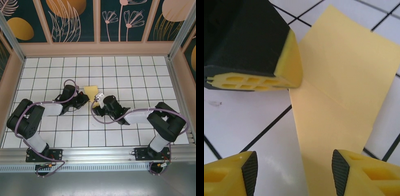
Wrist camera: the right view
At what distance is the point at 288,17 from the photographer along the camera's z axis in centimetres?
25.0

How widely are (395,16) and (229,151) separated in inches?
11.39

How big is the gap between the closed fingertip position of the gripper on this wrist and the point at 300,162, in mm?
59

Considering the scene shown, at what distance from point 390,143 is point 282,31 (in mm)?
140

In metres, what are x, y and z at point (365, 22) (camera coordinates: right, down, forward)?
(0.094, -0.112, 0.244)

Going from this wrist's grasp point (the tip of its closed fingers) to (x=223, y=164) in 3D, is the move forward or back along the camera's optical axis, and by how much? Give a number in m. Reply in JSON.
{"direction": "back", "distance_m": 0.022}

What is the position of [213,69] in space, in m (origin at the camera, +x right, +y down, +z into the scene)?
(-0.044, -0.014, 0.078)

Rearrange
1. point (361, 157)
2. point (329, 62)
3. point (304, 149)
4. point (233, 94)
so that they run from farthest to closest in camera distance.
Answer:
point (233, 94), point (329, 62), point (304, 149), point (361, 157)

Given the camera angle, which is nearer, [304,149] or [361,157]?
[361,157]

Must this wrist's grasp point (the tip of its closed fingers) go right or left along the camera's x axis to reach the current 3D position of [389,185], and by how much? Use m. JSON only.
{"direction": "right", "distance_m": 0.035}

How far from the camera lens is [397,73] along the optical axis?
19.7cm

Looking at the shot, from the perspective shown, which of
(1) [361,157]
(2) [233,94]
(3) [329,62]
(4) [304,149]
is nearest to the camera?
(1) [361,157]

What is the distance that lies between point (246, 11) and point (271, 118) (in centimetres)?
10.6

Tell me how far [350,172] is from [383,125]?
115 millimetres

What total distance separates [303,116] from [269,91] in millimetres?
62

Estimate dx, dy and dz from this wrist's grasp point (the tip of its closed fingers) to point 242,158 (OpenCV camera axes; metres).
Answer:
(-0.026, -0.006, -0.015)

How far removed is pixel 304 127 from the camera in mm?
140

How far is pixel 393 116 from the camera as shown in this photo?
17.0 cm

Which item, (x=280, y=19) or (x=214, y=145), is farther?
(x=214, y=145)

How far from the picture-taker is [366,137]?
142mm

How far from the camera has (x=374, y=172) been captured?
0.07 m

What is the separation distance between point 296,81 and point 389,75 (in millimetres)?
101

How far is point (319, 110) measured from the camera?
0.14m

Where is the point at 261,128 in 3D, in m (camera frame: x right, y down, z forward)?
(-0.041, 0.031, 0.162)

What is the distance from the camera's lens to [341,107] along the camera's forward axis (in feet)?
0.48

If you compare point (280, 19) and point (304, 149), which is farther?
point (304, 149)

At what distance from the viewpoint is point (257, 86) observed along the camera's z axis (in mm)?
114
